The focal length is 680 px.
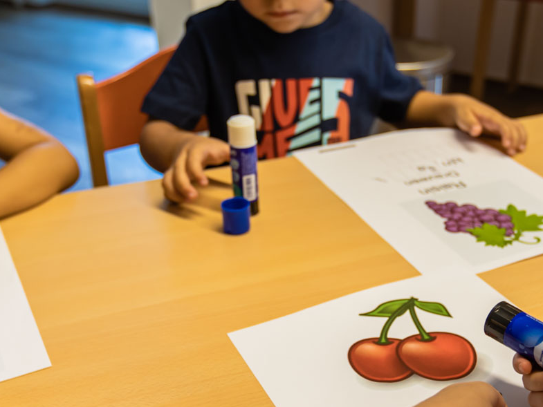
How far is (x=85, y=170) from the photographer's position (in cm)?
248

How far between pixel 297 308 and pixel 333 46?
0.70 m

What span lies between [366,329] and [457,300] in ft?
0.32

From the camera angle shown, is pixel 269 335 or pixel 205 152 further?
pixel 205 152

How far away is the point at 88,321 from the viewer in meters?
0.62

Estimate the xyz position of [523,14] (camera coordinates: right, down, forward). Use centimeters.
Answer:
(111, -83, 298)

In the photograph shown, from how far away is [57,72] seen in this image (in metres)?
3.46

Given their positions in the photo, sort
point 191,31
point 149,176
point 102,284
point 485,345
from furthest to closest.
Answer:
point 149,176
point 191,31
point 102,284
point 485,345

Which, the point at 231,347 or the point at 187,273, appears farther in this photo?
the point at 187,273

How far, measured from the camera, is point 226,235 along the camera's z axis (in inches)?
30.1

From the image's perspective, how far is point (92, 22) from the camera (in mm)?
4321

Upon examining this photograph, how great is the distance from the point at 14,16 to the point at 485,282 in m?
4.41

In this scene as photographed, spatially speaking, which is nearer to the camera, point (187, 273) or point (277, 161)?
point (187, 273)

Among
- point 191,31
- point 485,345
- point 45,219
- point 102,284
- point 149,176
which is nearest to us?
point 485,345

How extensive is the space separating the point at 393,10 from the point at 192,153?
218 cm

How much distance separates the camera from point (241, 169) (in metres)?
0.77

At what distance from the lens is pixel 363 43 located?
4.06 feet

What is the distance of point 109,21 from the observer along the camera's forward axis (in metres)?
4.35

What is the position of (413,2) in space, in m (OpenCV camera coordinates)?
(0.56, -0.79, 2.70)

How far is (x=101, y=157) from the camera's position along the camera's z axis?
113 centimetres

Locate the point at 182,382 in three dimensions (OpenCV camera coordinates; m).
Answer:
(-0.07, 0.14, 0.54)

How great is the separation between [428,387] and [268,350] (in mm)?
136

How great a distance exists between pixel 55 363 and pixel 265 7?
0.72 m
